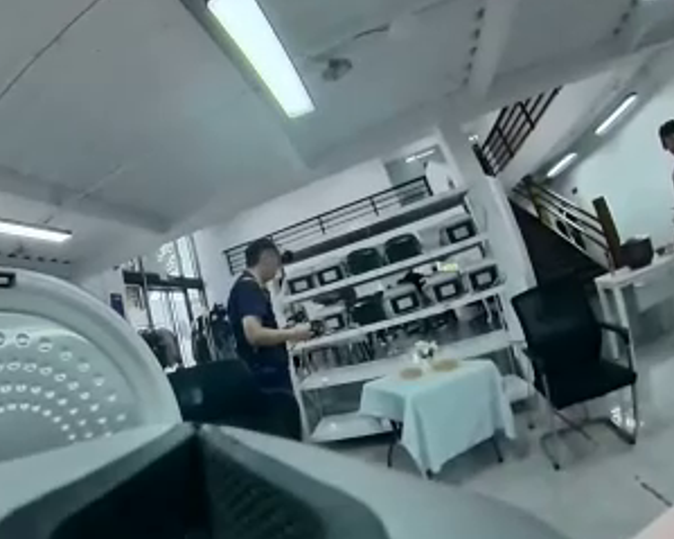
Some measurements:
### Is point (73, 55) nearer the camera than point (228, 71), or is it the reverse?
point (73, 55)

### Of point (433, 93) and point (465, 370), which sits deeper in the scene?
point (433, 93)

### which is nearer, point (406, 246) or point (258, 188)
point (406, 246)

